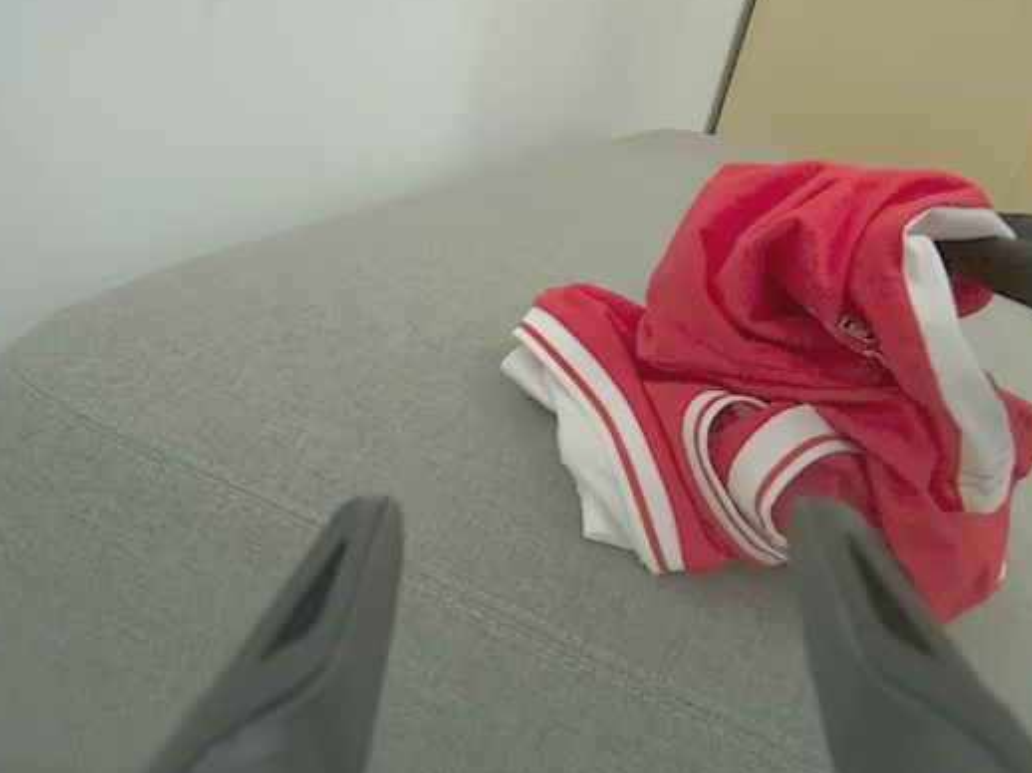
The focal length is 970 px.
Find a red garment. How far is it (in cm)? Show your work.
Location: (775, 389)
Edge pixels: (750, 560), (816, 165)
Apparent size = sqrt((816 - 750)**2 + (560 - 165)**2) = 400 px
True size ~ 14.2 cm
Depth = focal length * true size / apparent size = 970 * 14.2 / 400 = 34.4 cm
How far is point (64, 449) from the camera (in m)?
0.393
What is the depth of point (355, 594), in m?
0.092
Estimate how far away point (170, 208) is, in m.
0.620
